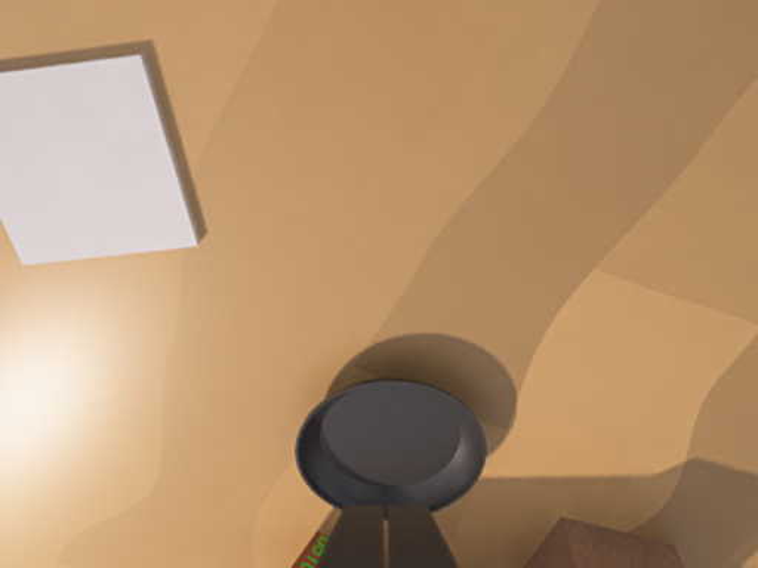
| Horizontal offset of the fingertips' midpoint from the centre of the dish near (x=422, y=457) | 6.8 cm |
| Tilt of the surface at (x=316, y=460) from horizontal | 45 degrees |
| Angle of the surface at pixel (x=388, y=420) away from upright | 90 degrees |
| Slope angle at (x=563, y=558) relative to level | 90 degrees |
